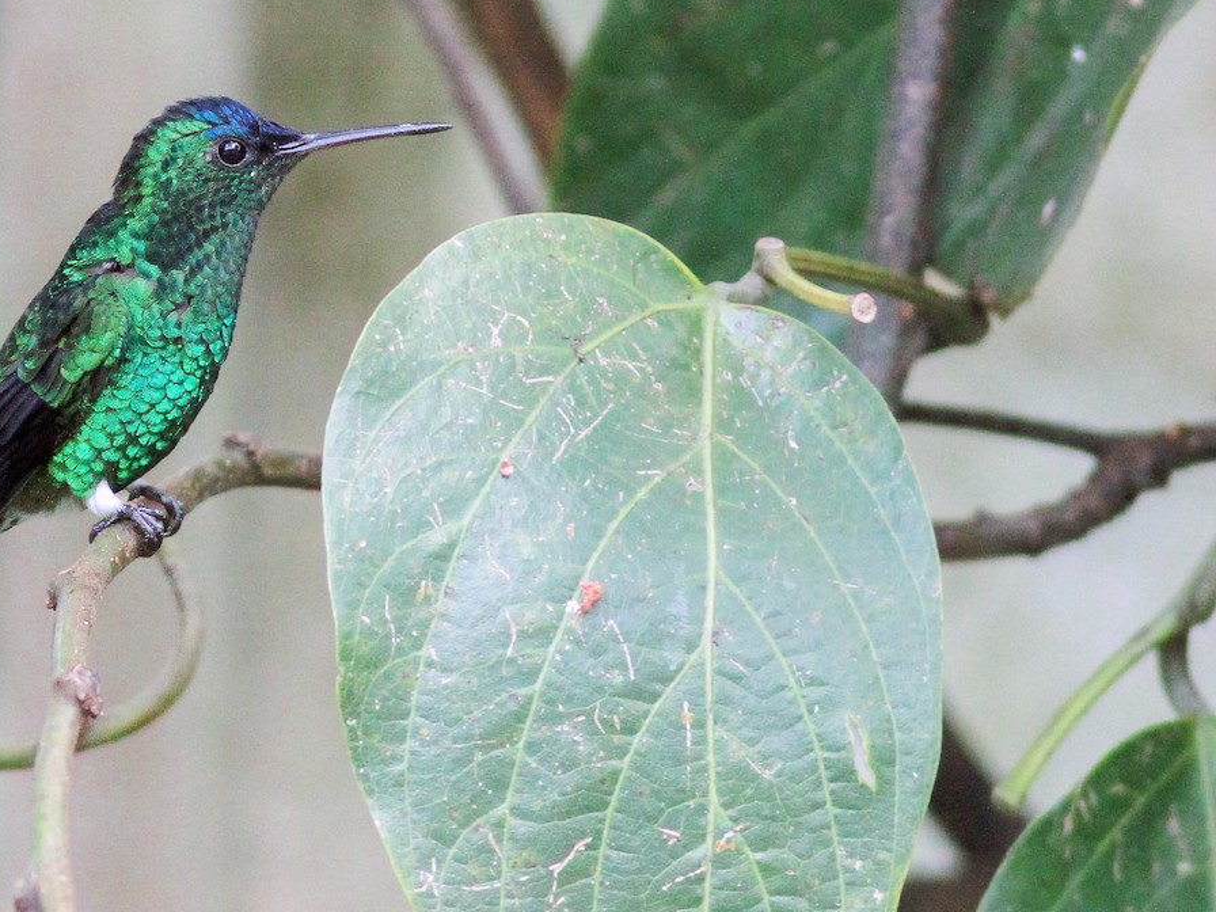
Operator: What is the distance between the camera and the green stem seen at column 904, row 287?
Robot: 28.2 centimeters
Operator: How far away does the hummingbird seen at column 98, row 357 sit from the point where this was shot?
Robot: 28.9 centimeters
